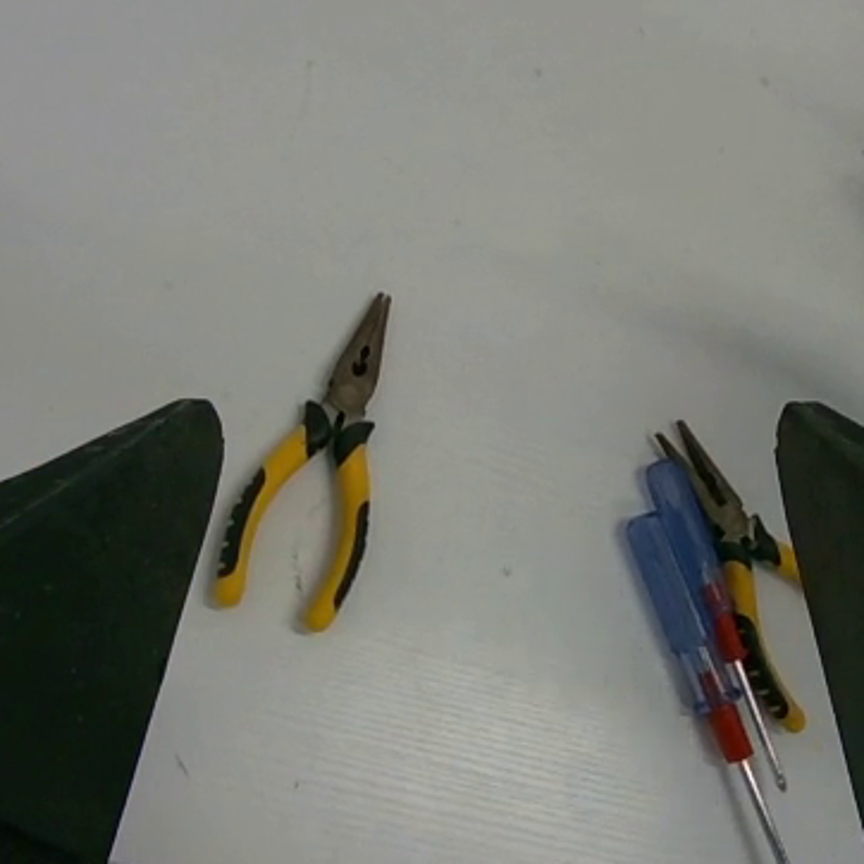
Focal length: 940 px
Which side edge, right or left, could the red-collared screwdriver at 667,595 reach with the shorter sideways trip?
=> right
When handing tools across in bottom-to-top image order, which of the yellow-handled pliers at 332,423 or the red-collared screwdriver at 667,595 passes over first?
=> the red-collared screwdriver
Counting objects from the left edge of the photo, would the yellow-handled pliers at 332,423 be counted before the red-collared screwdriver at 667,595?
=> yes
